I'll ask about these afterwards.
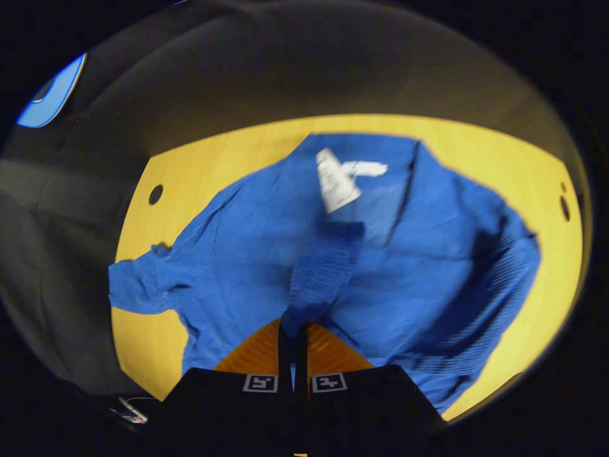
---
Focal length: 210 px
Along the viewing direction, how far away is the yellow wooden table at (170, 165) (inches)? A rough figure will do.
about 15in
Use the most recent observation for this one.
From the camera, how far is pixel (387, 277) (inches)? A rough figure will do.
about 7in
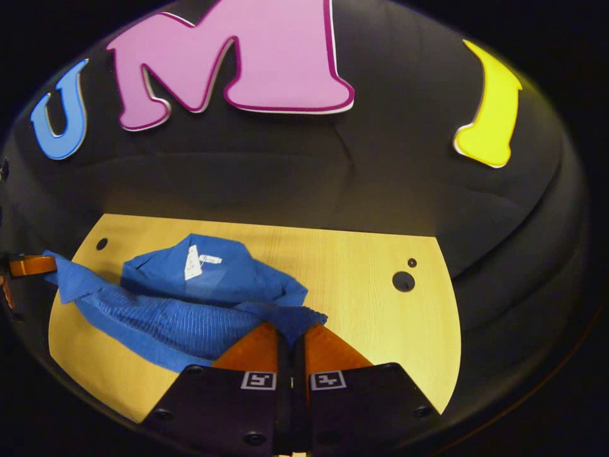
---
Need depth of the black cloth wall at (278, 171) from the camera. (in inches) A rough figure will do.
about 13in
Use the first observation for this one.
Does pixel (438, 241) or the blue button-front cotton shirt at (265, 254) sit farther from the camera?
the blue button-front cotton shirt at (265, 254)
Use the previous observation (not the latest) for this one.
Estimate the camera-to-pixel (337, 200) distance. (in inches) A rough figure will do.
about 9in
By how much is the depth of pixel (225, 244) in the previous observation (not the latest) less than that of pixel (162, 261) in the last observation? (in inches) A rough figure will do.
5in
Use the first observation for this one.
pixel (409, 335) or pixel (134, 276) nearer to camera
pixel (409, 335)
